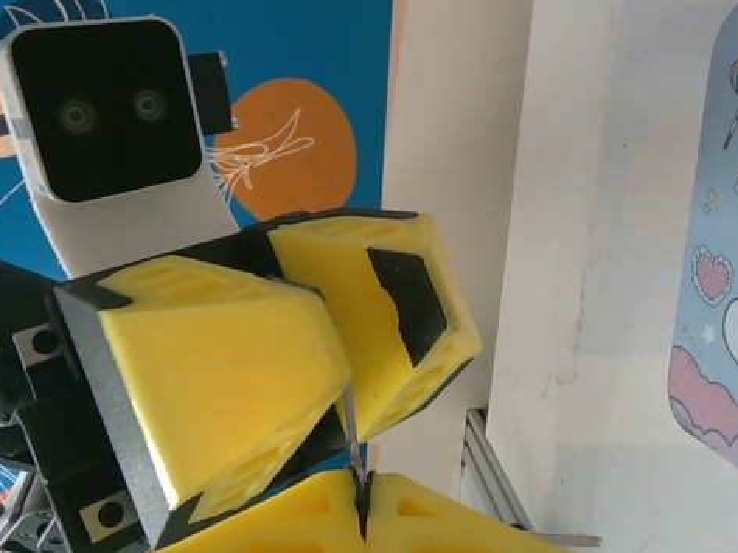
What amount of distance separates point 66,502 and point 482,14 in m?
0.652

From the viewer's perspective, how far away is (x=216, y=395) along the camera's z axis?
0.094 metres

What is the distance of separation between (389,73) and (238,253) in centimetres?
55.6

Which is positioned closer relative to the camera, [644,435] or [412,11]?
[644,435]

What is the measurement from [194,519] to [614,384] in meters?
0.343

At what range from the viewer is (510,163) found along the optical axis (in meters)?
0.703

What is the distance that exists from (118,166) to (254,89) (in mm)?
543

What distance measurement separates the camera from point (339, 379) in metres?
0.093

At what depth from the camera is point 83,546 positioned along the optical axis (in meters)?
0.145

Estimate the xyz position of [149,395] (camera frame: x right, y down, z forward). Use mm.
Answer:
(-35, 19, 95)

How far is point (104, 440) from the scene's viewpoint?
0.485 feet

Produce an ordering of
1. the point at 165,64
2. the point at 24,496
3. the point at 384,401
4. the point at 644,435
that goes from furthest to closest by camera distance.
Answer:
the point at 644,435 > the point at 24,496 > the point at 165,64 > the point at 384,401

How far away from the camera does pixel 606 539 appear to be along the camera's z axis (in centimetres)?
39.5

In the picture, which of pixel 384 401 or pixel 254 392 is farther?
pixel 384 401

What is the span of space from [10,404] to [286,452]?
0.143 meters

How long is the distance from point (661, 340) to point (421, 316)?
0.284m

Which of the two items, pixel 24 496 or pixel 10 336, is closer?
pixel 10 336

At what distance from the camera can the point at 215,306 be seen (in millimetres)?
93

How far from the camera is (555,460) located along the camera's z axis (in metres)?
0.486

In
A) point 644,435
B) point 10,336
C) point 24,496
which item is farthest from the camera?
point 644,435

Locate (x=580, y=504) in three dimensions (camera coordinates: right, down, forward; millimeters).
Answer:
(152, 164, 437)

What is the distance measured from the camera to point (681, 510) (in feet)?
1.040

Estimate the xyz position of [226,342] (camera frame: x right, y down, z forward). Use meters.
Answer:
(-0.022, 0.010, 0.093)
